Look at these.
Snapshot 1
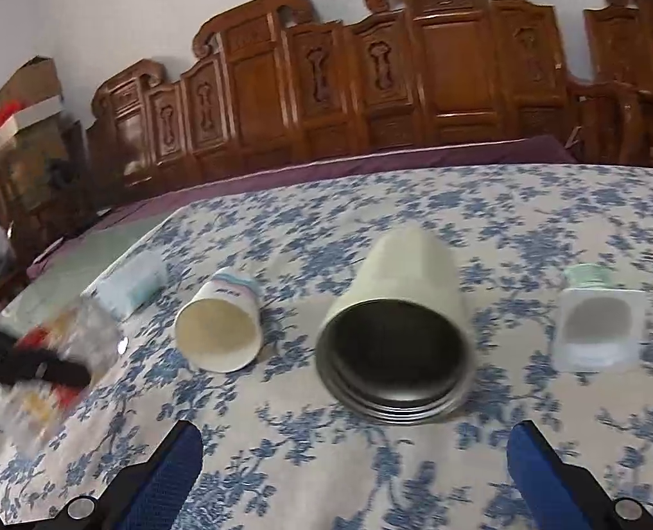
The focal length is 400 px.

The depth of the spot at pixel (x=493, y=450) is 19 centimetres.
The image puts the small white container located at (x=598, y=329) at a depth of 21 centimetres.
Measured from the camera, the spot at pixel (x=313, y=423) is 25 centimetres away.
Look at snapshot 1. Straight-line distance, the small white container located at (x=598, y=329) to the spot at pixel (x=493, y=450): 11 centimetres.
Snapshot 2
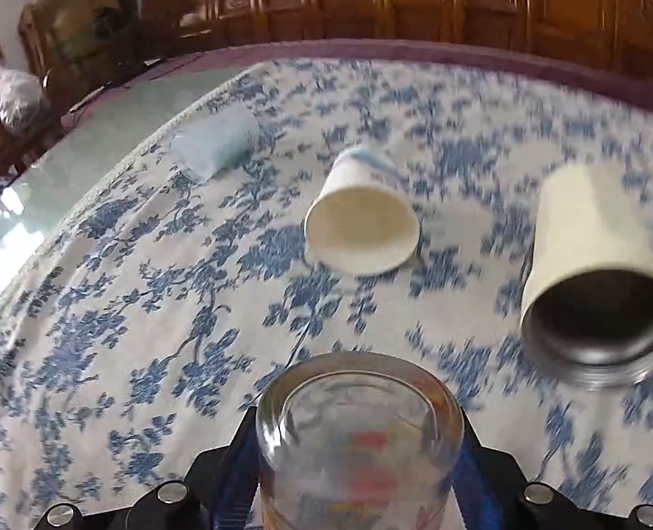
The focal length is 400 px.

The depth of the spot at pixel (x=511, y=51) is 96 centimetres.
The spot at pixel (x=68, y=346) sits 27 centimetres from the camera.
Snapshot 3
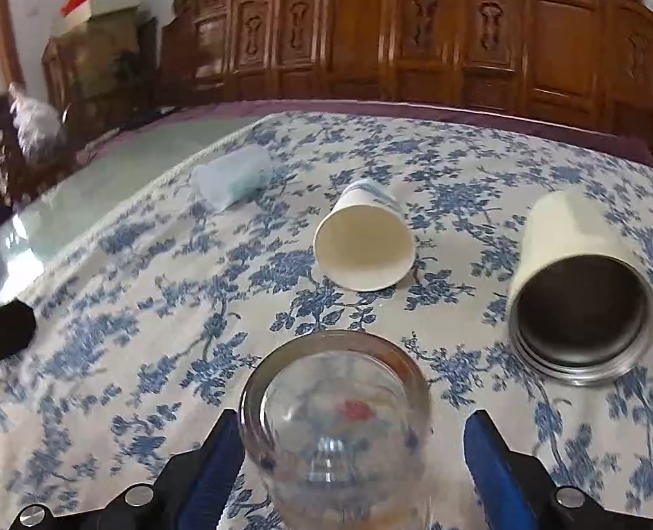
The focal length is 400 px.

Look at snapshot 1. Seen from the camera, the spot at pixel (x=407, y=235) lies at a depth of 29 centimetres.
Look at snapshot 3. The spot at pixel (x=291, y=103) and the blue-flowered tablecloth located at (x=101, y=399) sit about 133 centimetres from each other.
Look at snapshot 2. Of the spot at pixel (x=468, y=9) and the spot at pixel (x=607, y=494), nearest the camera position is the spot at pixel (x=607, y=494).
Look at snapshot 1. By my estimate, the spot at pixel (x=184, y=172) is 158 centimetres from the camera.
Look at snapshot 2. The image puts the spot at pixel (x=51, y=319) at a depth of 30 centimetres.
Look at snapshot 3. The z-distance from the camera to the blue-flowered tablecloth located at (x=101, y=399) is 24 centimetres.
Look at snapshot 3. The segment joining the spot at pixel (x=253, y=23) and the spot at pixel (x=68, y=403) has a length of 164 centimetres.
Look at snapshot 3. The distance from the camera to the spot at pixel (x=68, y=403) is 23 centimetres.
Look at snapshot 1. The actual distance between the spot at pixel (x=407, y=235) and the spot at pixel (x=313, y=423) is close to 15 centimetres.
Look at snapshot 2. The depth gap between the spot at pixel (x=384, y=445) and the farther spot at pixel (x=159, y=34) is 143 centimetres.
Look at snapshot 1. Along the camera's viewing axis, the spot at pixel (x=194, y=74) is 144 centimetres out.
